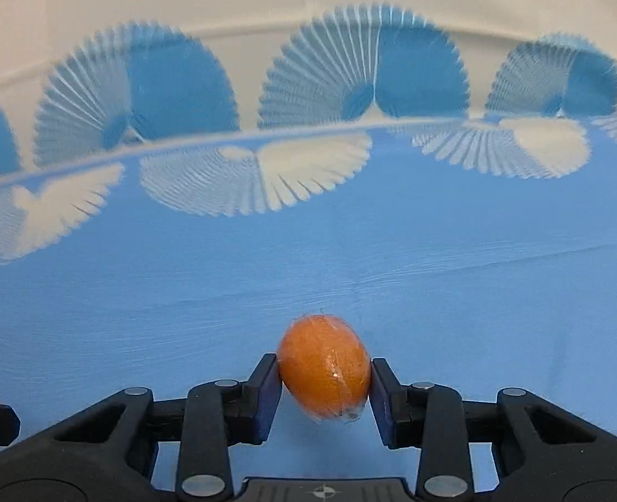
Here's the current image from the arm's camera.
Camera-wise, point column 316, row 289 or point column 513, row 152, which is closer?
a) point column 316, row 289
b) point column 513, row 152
a) point column 316, row 289

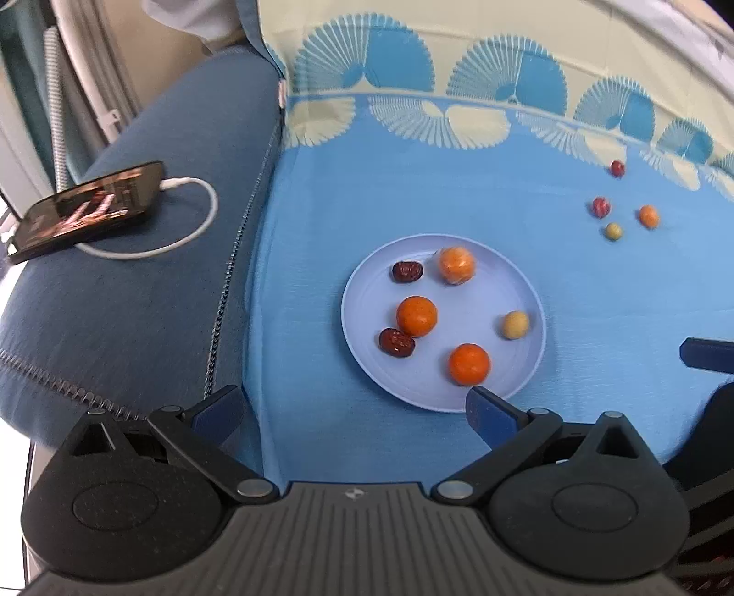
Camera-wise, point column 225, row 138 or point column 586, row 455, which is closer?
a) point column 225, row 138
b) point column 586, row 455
b) point column 586, row 455

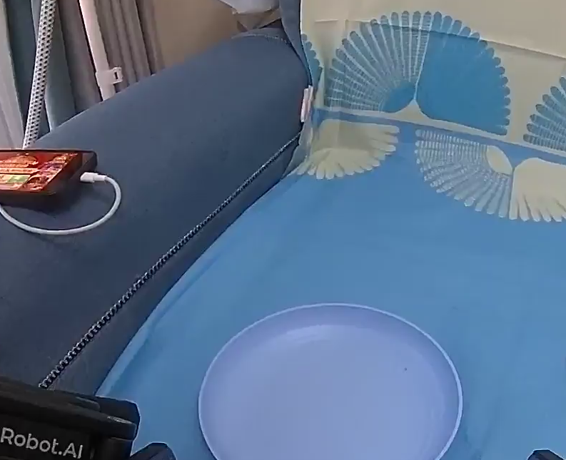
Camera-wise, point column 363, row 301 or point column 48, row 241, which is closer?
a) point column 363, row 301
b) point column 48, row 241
b) point column 48, row 241

